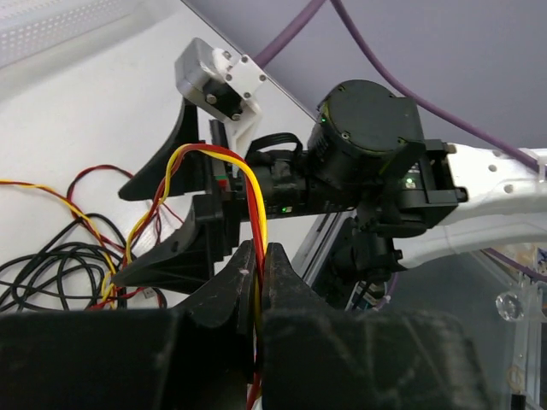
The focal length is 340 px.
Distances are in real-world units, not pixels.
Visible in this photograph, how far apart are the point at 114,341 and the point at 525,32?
0.65 m

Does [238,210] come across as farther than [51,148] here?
No

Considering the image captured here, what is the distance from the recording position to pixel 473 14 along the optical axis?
1.640 ft

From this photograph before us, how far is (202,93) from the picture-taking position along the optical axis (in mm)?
194

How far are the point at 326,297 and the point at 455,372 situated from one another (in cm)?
54.8

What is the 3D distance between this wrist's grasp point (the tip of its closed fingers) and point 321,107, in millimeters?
110

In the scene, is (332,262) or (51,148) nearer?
(51,148)

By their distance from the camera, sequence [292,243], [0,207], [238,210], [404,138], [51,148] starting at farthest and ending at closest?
[292,243] > [51,148] > [0,207] > [238,210] > [404,138]

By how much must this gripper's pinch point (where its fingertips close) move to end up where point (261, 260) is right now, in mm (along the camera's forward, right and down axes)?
(-35, 1, 1)

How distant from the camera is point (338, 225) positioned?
0.63 meters

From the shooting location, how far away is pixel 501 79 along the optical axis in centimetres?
53.9

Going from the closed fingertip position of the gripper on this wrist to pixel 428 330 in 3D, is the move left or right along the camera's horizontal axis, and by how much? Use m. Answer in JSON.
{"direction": "right", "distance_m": 0.021}

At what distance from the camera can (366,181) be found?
0.24m

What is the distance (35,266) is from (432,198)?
432 mm

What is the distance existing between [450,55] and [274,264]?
0.59m

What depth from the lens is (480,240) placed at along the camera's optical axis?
40.5 centimetres

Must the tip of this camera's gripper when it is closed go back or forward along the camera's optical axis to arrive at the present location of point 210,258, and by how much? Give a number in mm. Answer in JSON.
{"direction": "forward", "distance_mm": 78}

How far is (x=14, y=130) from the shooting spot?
43.6cm

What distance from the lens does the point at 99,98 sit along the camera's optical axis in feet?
1.67

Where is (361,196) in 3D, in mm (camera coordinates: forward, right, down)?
(279, 71, -11)

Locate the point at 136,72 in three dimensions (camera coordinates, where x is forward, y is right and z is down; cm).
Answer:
(55.4, -23.3, -23.0)

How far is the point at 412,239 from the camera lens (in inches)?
17.72

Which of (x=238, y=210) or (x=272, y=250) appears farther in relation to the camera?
(x=238, y=210)

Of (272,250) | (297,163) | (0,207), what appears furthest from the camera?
(0,207)

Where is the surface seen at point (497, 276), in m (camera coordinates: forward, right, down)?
(0.805, 0.537, 0.162)

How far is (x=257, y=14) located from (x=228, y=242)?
22.80 inches

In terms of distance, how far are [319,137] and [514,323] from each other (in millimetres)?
816
